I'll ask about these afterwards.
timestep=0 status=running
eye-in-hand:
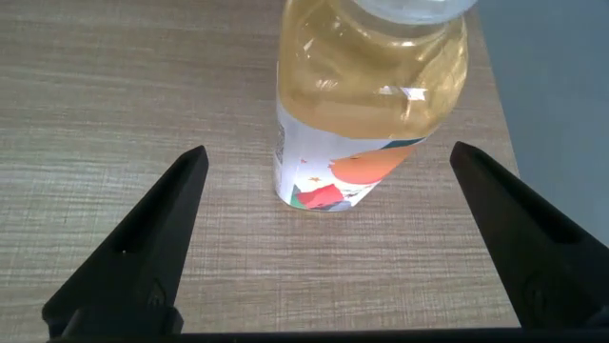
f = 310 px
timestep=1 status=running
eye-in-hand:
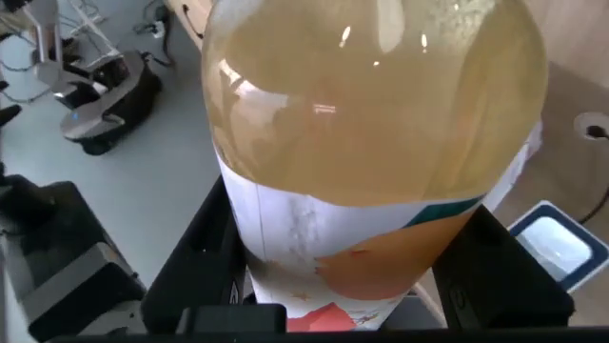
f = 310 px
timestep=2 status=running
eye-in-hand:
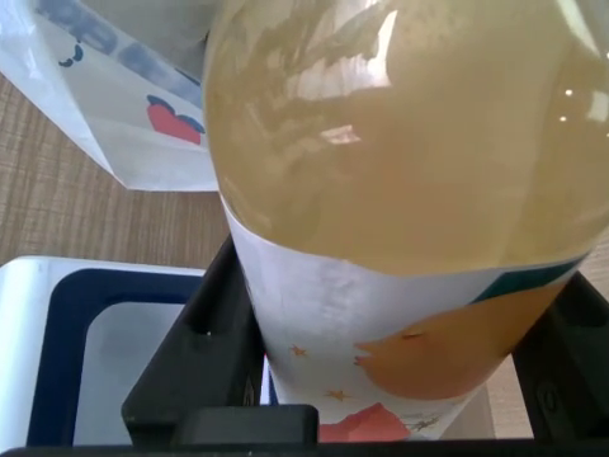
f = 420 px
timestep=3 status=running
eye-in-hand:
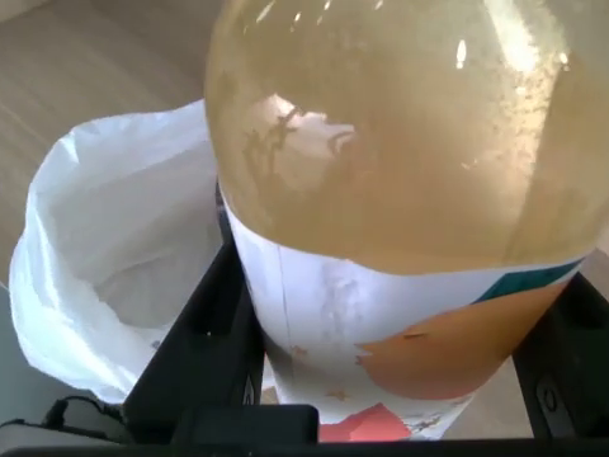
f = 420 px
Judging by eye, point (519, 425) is 36.8 cm from the camera.
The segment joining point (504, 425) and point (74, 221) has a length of 43.4 cm.
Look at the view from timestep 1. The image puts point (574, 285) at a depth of 37.5 cm.
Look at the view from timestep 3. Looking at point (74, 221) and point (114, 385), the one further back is point (74, 221).
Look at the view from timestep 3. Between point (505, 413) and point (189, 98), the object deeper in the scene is point (189, 98).
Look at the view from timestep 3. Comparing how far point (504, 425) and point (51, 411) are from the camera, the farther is point (51, 411).
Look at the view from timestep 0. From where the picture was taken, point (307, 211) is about 22.1 cm away.
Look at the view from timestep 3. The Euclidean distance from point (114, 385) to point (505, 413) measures 33.9 cm.
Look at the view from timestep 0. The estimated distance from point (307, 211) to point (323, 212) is 1.1 cm.
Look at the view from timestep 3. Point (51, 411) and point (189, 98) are 79.4 cm apart.
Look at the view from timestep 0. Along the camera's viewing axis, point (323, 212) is 22.2 cm out.
